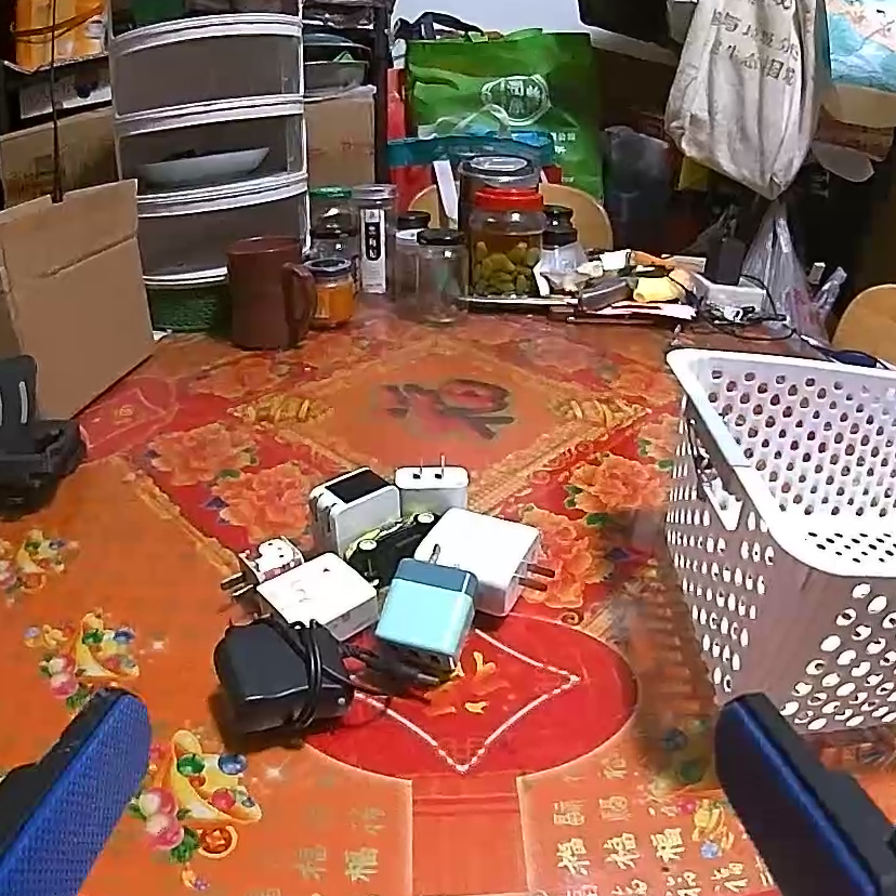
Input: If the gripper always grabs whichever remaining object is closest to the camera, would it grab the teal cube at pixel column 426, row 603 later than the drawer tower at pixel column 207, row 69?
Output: No.
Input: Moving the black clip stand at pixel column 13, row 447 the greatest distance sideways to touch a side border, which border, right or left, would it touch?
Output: Right.
